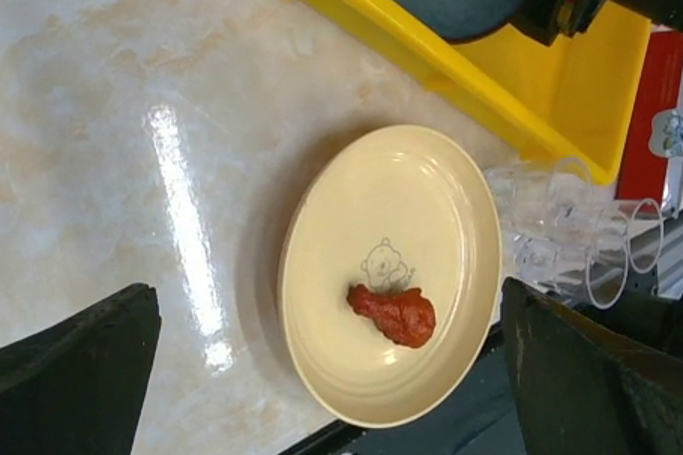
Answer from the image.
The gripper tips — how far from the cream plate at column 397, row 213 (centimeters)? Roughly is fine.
roughly 26 cm
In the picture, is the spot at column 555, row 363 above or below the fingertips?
below
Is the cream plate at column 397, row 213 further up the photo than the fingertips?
yes
